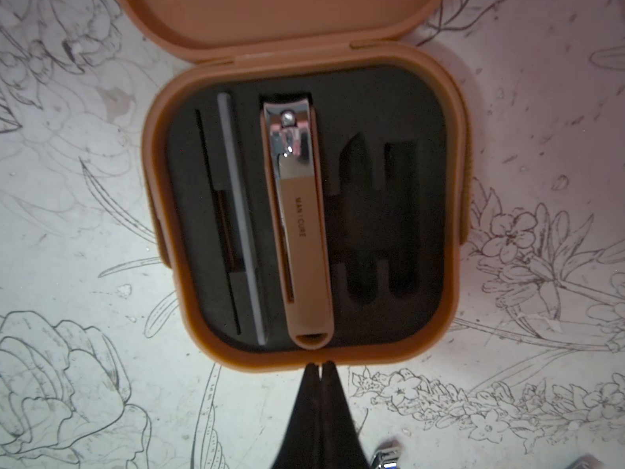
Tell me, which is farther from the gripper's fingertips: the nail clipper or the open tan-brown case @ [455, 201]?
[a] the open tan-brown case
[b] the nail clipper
[a]
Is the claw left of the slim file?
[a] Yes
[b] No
[b]
